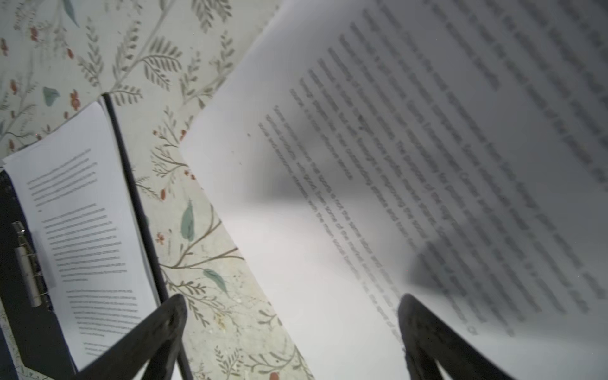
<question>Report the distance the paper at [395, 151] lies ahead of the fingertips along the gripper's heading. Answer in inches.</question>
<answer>About 1.3 inches along the axis.</answer>
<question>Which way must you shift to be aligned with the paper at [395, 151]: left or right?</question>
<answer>I'm going with right.</answer>
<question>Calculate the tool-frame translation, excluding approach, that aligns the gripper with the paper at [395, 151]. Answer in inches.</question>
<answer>It's 1.9 inches to the right and 2.2 inches up.</answer>
